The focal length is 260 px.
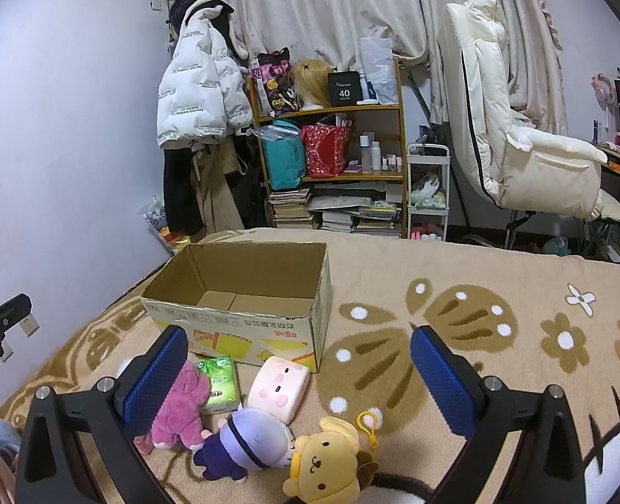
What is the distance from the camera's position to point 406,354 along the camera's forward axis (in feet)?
1.061

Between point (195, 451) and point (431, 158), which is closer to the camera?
point (195, 451)

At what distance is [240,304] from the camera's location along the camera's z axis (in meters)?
0.443

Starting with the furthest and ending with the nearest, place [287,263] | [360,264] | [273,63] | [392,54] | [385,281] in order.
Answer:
[273,63], [392,54], [360,264], [385,281], [287,263]

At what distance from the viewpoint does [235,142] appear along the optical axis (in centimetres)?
126.7

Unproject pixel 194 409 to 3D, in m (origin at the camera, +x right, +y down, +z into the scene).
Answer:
(-0.125, 0.174, 0.234)

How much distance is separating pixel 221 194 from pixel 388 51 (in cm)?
106.1

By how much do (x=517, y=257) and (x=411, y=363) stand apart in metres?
0.414

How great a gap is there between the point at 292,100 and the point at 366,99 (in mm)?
352

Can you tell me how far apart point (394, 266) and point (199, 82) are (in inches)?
39.40

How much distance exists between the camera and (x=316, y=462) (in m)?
0.184

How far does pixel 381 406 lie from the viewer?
0.876 feet

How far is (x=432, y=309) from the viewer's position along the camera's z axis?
385mm

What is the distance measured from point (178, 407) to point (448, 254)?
1.848 feet

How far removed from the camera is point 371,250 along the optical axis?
0.580 meters

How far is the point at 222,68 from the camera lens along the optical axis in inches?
36.43

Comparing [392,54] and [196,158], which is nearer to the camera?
[392,54]

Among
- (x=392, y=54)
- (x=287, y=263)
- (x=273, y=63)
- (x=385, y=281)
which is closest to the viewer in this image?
(x=287, y=263)

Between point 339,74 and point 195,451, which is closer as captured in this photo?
point 195,451

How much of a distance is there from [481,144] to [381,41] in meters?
0.665

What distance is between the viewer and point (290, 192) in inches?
50.04

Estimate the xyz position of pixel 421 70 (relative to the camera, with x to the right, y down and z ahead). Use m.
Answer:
(0.572, -0.911, 1.015)

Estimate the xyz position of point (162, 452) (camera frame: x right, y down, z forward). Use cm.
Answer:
(-17.4, 24.3, 21.2)
